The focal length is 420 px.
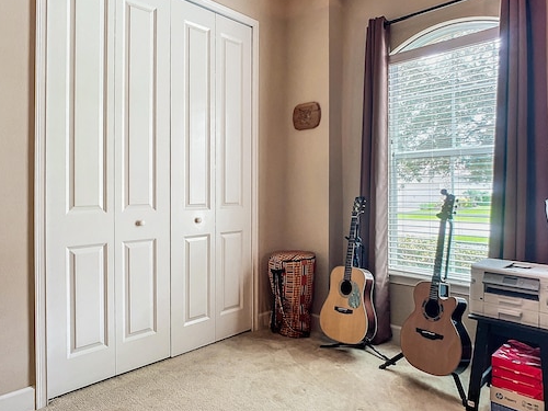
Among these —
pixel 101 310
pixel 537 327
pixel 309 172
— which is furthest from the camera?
pixel 309 172

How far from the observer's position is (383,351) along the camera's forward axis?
282cm

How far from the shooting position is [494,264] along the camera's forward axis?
7.12ft

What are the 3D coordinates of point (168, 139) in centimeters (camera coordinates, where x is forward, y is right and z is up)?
(263, -68, 42)

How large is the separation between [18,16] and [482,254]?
2905 millimetres

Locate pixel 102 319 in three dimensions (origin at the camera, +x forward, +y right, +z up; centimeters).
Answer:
(235, -96, -64)

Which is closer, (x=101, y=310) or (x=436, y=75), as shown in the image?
(x=101, y=310)

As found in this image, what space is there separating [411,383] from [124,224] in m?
1.85

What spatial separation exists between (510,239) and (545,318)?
0.50 meters

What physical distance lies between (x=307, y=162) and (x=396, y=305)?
1253mm

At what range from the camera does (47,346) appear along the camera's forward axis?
2.11 meters

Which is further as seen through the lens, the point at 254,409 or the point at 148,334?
the point at 148,334

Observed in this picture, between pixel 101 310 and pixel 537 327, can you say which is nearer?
pixel 537 327

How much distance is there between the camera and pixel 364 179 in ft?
9.82

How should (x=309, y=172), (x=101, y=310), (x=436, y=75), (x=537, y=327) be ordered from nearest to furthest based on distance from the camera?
(x=537, y=327) → (x=101, y=310) → (x=436, y=75) → (x=309, y=172)

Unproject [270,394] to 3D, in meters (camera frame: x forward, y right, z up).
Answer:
(2.23, -0.02, -0.99)

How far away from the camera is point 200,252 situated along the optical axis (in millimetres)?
2864

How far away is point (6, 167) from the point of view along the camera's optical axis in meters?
1.96

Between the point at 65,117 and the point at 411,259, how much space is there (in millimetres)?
2390

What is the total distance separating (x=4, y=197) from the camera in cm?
196

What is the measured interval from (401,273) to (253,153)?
140 centimetres

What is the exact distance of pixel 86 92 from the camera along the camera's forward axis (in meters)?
2.22

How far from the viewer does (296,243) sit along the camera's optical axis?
340cm
